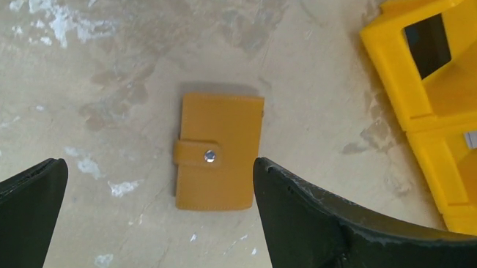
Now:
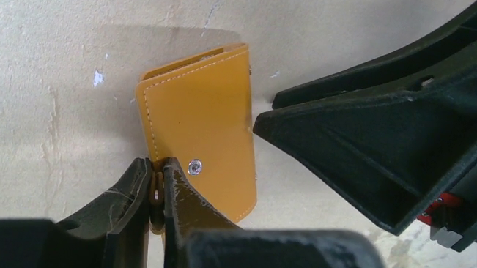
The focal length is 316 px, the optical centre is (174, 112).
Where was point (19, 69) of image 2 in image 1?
[158, 225]
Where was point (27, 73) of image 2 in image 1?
[161, 228]
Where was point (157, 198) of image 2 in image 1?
moved
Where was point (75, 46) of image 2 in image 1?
[188, 219]
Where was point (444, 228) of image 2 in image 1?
out of view
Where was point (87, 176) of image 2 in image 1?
out of view
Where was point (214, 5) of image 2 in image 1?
hidden
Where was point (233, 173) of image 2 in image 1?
out of view
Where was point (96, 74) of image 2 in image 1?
[193, 235]
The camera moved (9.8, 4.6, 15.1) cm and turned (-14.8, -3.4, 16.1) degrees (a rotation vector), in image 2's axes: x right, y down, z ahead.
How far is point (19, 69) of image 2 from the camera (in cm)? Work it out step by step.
Match in image 1: (158, 225)
Lens distortion: small
With the camera's turn undone = (158, 225) rotated by (14.8, 3.4, -16.1) degrees = (196, 137)
Shift in x = 196 - 19 = 177 px
Pixels from centre = 196 - 174 = 22 px
Depth = (focal length * move right - pixels from centre * move ahead) / shift = (316 * 9.8 - 22 * 15.1) / 177 = (3096.8 - 332.2) / 177 = 2764.6 / 177 = 15.6 cm
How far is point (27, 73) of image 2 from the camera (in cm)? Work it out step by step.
Match in image 1: (161, 228)
Lens distortion: small
With the camera's turn undone = (161, 228) rotated by (14.8, 3.4, -16.1) degrees = (200, 139)
Shift in x = 200 - 27 = 173 px
Pixels from centre = 200 - 174 = 26 px
Depth = (focal length * move right - pixels from centre * move ahead) / shift = (316 * 9.8 - 26 * 15.1) / 173 = (3096.8 - 392.6) / 173 = 2704.2 / 173 = 15.6 cm
